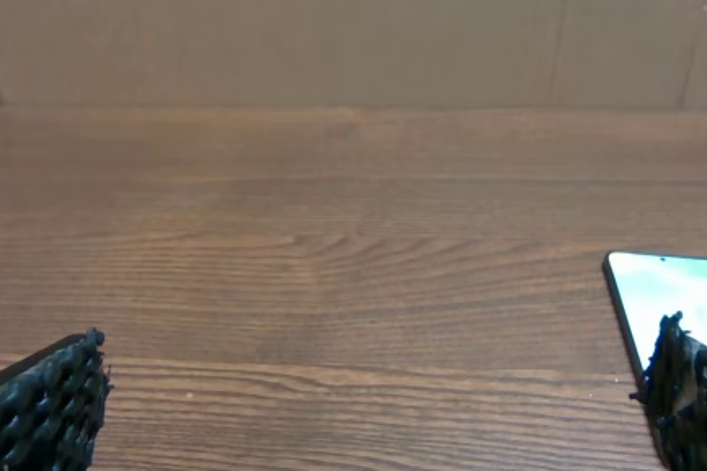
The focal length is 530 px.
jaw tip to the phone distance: 309 millimeters.
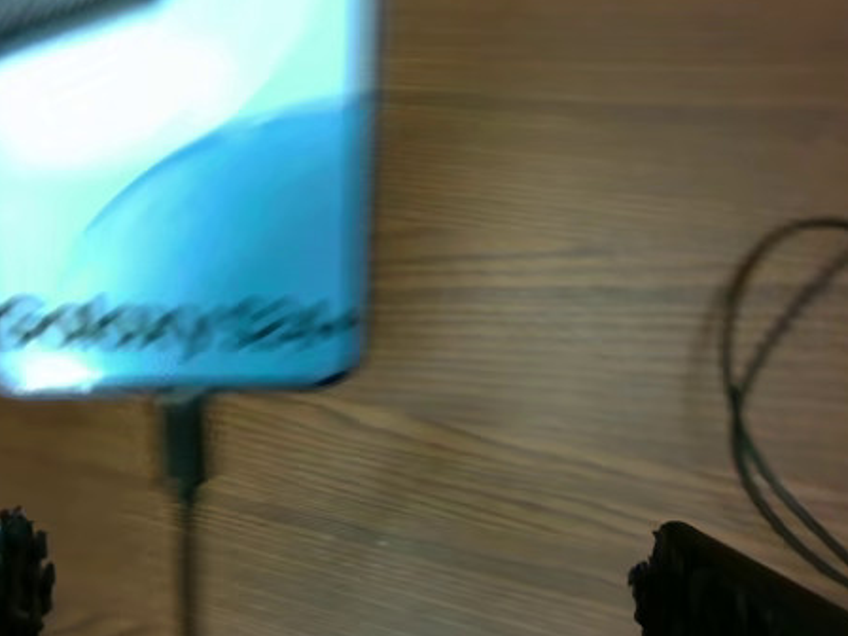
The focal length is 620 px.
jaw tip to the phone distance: 81 millimeters.
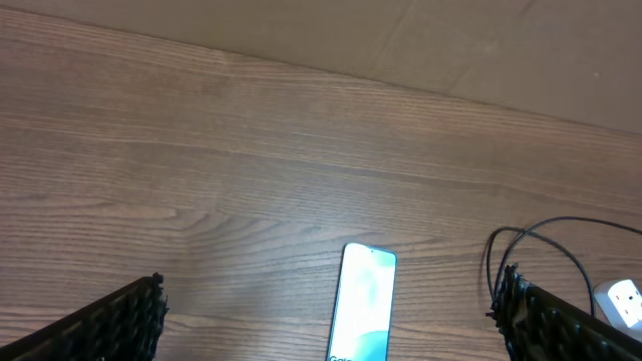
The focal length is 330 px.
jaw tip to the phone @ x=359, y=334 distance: 354 millimeters.
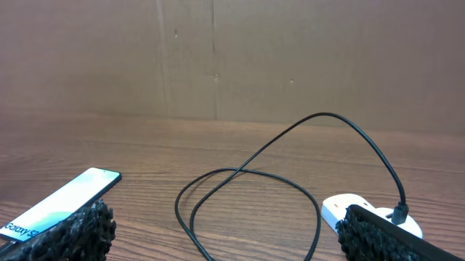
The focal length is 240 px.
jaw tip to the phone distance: 378 millimeters.
